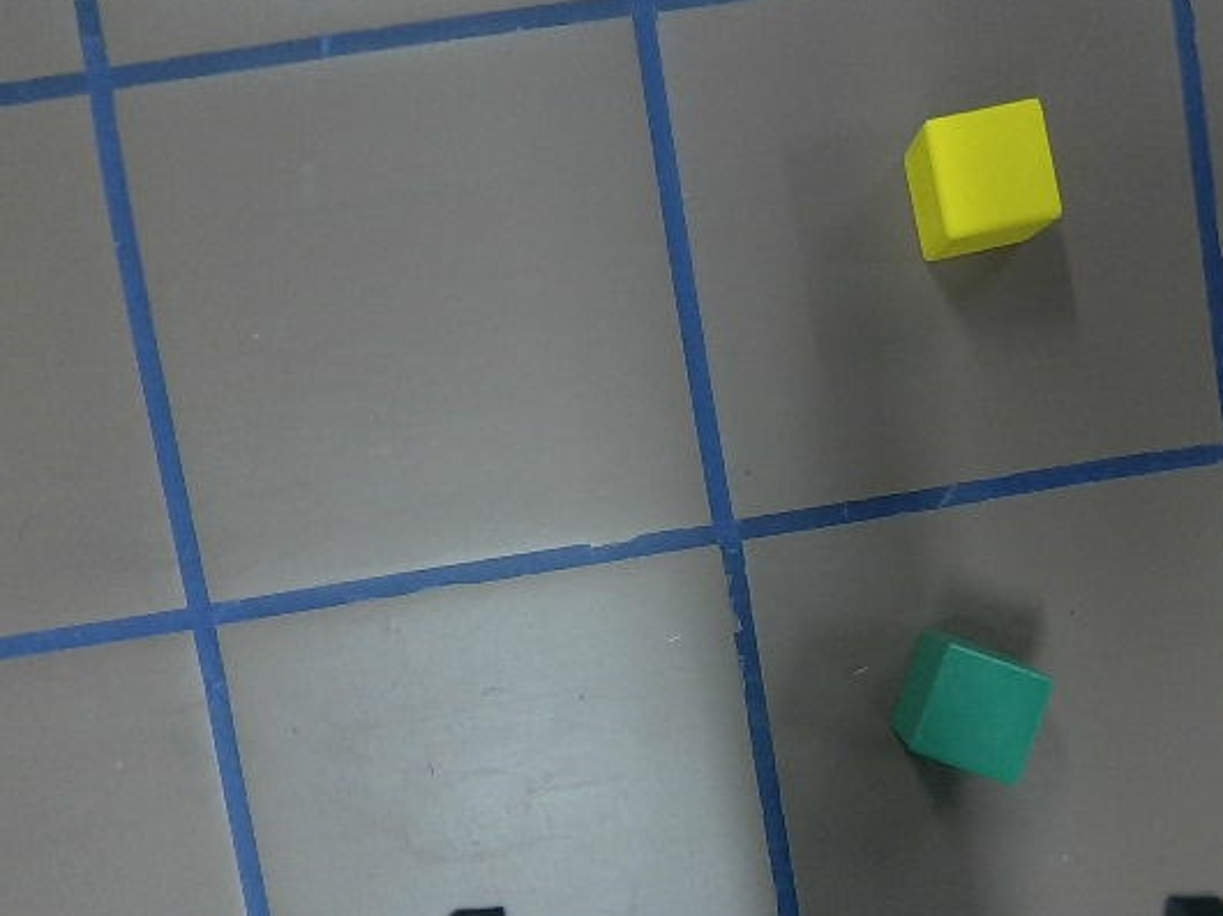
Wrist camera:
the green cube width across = 63 millimetres
